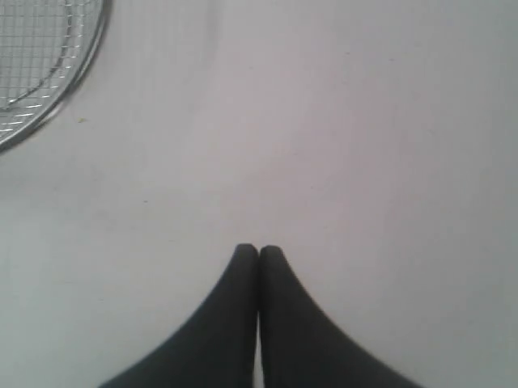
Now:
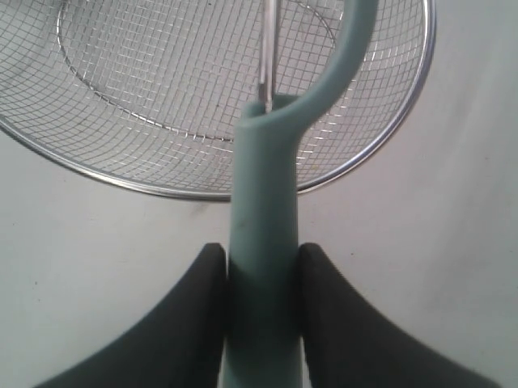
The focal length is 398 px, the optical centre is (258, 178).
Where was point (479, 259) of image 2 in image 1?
[269, 171]
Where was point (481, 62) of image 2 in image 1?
out of view
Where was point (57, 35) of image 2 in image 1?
out of view
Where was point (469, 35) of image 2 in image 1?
out of view
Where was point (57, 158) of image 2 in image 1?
out of view
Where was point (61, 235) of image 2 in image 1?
out of view
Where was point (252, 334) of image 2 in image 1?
moved
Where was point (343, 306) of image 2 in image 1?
on the gripper
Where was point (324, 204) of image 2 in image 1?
[103, 159]
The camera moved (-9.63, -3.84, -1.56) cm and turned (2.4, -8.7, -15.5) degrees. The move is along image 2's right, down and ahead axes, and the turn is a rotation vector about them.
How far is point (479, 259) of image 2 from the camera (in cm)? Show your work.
In image 1: (269, 171)
Lens distortion: small
Without the rotation = (269, 171) rotated by (-2.4, 8.7, 15.5) degrees = (329, 199)
Disparity in x = 329 − 479 = -150 px
Pixels from centre = 329 − 258 = 71 px
Depth = (focal length × move right − pixels from centre × move ahead) / disparity = (398 × (-9.63) − 71 × (-1.56)) / (-150) = (-3832.74 − (-110.76)) / (-150) = -3721.98 / (-150) = 24.8 cm
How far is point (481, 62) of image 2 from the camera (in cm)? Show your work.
In image 1: out of view, so can't triangulate
Depth ≈ 26.6 cm
